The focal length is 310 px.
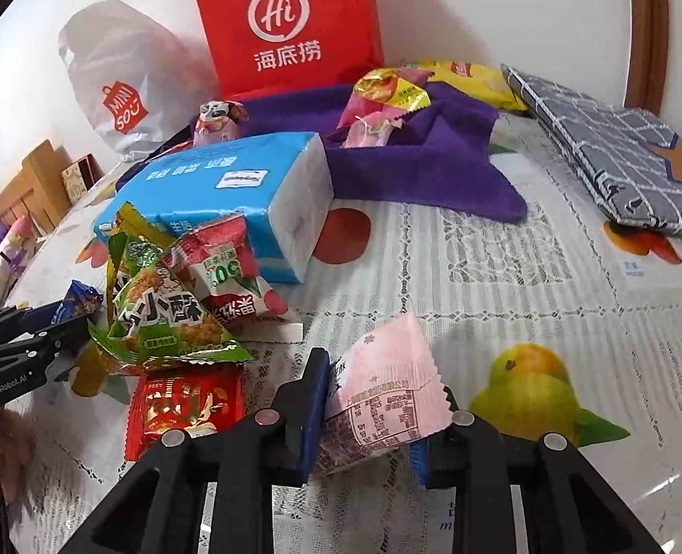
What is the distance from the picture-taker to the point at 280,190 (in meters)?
0.140

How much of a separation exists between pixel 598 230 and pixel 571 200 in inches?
1.47

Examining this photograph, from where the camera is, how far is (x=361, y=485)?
0.313ft

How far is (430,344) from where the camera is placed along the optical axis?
13.3 cm

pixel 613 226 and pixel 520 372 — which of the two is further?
pixel 613 226

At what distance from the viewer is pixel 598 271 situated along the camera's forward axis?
13.7 centimetres

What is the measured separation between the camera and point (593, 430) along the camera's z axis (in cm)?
8.6

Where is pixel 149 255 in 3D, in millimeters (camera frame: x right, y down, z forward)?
(-92, -10, 128)

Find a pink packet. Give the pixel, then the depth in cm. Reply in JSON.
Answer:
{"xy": [384, 400], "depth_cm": 7.8}

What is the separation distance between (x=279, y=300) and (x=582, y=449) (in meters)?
0.150

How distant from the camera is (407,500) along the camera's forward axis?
8.8 centimetres

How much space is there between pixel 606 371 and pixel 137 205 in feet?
0.895

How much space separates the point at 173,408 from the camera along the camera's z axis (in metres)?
0.104

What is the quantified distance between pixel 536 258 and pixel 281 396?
154 millimetres

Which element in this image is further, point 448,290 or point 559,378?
point 448,290

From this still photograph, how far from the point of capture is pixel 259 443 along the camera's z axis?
67 mm

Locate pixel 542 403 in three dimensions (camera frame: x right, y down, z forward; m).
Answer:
(0.083, 0.053, 0.103)

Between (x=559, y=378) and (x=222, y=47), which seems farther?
(x=222, y=47)
